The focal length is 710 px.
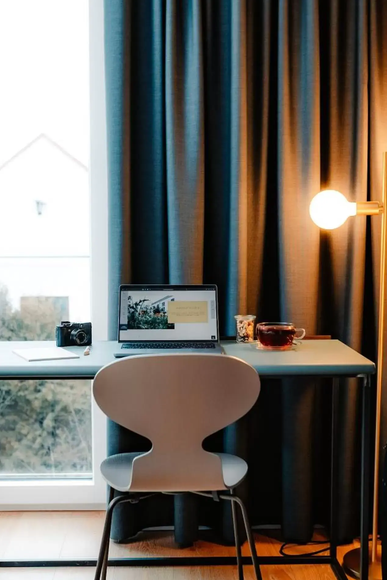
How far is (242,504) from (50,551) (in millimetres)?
883

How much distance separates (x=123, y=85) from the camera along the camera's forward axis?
2.39m

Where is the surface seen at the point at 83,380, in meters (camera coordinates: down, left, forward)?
(0.30, 0.36, 2.33)

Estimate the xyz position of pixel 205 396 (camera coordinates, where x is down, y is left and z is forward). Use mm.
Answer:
(249, -27, 1647)

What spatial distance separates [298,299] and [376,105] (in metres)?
0.70

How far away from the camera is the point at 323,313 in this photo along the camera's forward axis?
2542 mm

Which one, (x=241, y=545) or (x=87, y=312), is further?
(x=87, y=312)

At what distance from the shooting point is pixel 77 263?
2687 millimetres

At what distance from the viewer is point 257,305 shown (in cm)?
251

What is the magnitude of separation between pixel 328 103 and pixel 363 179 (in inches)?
11.5

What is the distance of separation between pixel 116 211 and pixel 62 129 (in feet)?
1.60

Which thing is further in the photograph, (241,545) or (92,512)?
(92,512)

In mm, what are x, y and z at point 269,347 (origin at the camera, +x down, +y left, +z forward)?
(175, -232, 2171)

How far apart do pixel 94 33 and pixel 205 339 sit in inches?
47.7

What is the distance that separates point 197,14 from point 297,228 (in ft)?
2.55

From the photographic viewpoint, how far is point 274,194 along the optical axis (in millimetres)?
2509

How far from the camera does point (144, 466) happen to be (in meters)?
1.73

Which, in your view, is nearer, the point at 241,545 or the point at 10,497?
the point at 241,545

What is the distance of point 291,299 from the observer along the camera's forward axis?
2427 mm

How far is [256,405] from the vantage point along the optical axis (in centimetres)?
254

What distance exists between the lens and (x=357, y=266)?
2.42m
